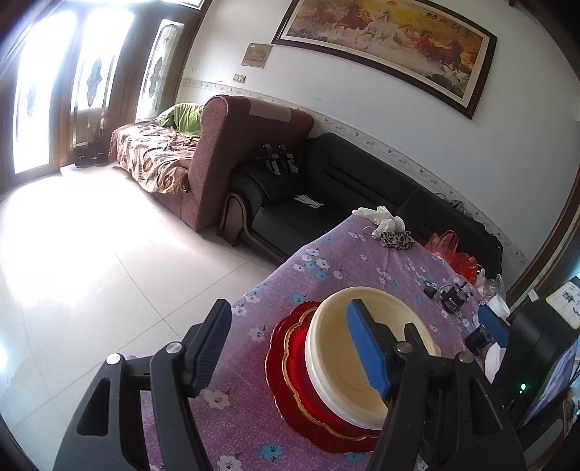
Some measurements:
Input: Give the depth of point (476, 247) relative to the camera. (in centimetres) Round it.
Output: Around 119 centimetres.
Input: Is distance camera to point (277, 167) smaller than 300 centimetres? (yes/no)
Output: Yes
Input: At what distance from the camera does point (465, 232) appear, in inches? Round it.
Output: Approximately 48 inches.
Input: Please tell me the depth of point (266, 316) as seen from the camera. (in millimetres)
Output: Its depth is about 277 millimetres.
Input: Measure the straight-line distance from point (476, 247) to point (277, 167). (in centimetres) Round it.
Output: Around 151 centimetres, point to point.
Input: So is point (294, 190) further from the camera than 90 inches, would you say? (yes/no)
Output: No
